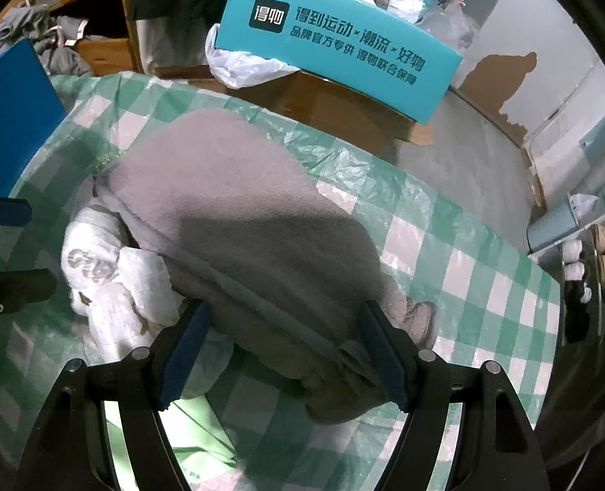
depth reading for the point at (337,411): 102 mm
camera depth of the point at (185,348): 80 mm
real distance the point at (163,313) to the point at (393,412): 161 mm
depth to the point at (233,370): 133 mm
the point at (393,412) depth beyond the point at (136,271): 47 mm
